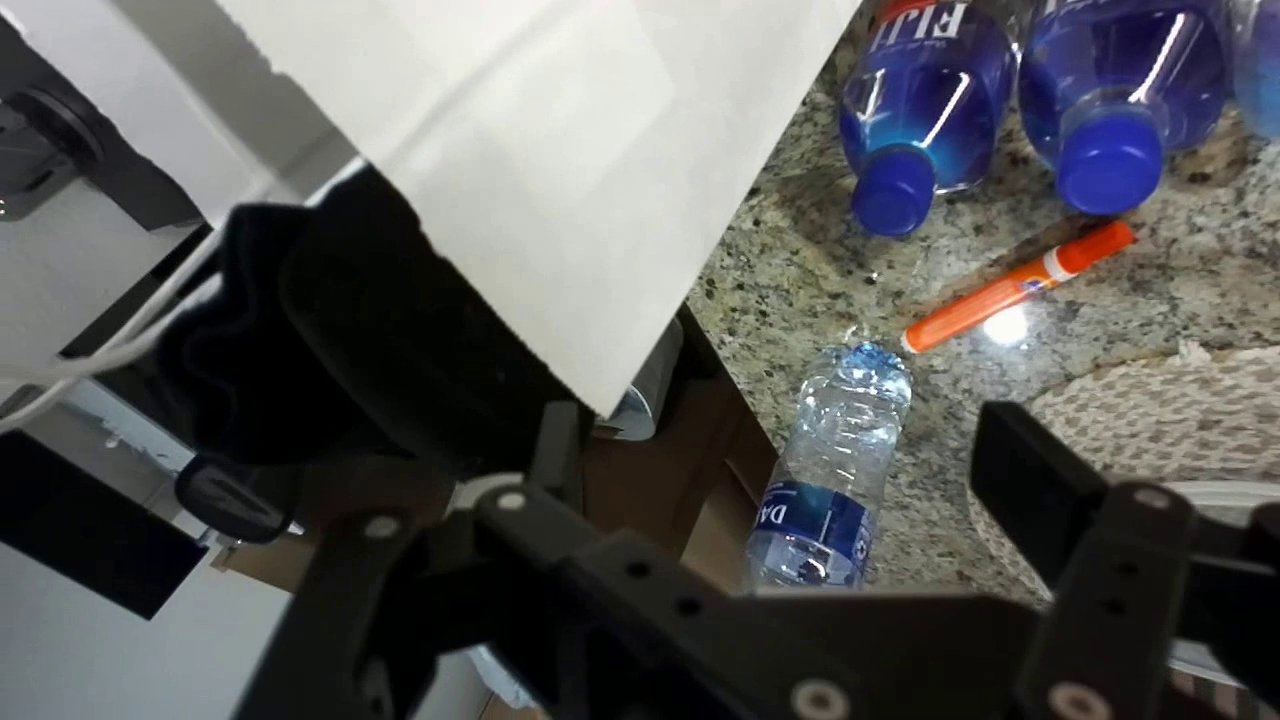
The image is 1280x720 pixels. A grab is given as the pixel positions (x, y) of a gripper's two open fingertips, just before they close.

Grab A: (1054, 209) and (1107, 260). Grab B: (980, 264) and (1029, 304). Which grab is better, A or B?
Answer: B

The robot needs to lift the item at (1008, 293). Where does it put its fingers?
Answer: [[975, 264], [1027, 308]]

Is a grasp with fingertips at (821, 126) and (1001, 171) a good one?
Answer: Yes

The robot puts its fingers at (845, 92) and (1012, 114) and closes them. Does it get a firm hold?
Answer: No

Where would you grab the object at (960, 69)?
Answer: [[826, 150], [983, 186]]

